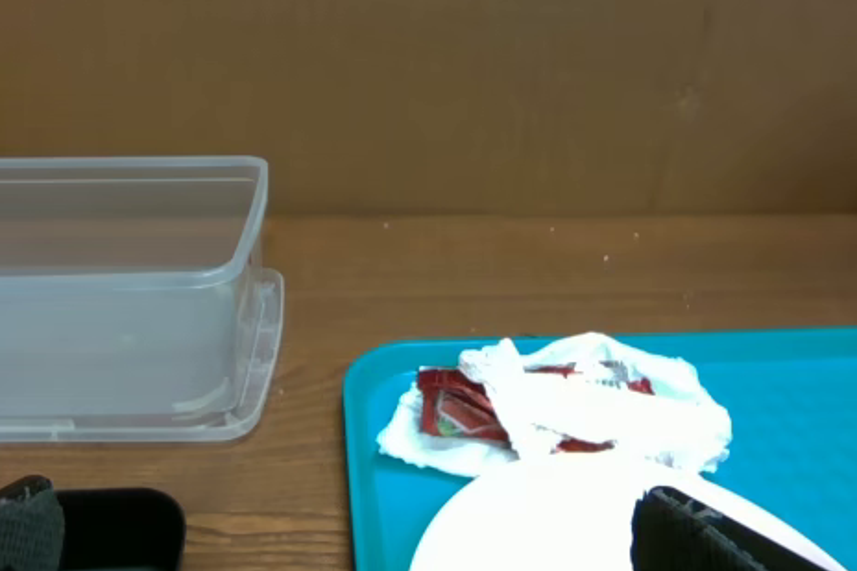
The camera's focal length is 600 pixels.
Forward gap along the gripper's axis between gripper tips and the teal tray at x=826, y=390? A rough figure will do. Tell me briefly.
Approx. 24 centimeters.
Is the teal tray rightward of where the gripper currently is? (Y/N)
Y
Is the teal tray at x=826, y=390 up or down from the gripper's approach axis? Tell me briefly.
Move down.
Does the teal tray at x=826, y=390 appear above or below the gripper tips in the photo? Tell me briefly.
In the photo, the teal tray at x=826, y=390 is above the gripper tips.
